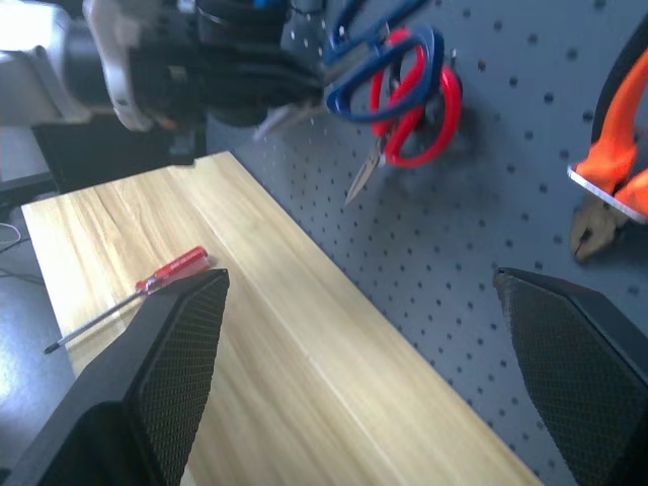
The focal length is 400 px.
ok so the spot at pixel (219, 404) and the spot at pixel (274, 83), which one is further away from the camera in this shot The spot at pixel (219, 404).
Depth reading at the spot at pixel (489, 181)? Approx. 274 mm.
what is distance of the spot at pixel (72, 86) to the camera Approx. 218 mm.
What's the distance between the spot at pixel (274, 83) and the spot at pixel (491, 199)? Approx. 165 mm.
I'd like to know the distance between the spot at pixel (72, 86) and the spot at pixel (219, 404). Approx. 269 mm.
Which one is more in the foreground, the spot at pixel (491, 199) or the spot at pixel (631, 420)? The spot at pixel (631, 420).
